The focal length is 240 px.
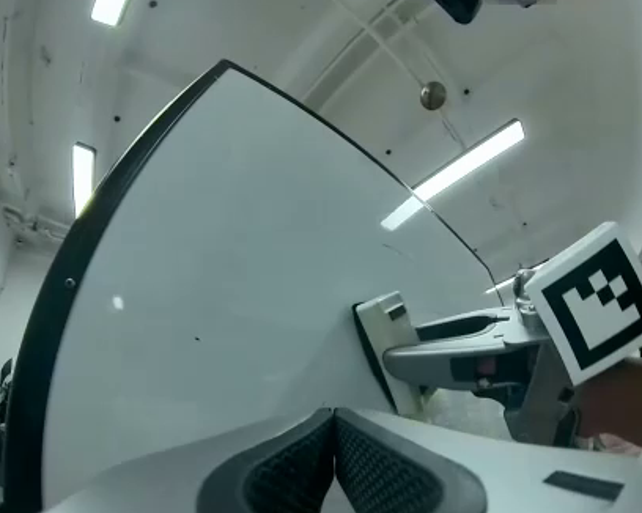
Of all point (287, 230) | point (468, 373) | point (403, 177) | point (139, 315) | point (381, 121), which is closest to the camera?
point (139, 315)

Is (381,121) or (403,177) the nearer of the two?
(381,121)

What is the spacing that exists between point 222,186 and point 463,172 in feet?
7.89

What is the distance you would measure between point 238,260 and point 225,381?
0.289 feet

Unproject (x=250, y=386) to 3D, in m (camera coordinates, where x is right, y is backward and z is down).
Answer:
(-0.043, -0.126, 0.077)

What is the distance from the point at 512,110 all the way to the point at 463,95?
28.06 inches

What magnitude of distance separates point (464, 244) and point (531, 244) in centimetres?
545.7

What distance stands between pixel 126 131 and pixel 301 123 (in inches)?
102.05

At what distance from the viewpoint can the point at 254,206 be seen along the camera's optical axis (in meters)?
0.22

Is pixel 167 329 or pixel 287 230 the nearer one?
pixel 167 329

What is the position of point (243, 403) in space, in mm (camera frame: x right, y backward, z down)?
(-46, -117, 84)

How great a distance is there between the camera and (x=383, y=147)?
2.73 m

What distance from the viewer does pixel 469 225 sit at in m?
4.02

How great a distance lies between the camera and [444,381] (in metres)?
0.14

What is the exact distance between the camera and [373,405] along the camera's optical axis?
174 millimetres

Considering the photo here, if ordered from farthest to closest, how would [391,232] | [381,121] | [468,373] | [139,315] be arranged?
[381,121], [391,232], [468,373], [139,315]

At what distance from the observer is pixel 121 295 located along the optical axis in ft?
0.36

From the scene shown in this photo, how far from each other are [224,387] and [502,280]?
666.4 centimetres

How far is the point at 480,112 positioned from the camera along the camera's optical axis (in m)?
2.27

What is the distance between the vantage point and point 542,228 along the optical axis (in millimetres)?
3980

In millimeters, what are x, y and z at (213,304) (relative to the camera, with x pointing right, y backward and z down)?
(-69, -142, 29)

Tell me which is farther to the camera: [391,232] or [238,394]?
[391,232]

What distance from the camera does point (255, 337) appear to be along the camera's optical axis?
5.81 inches
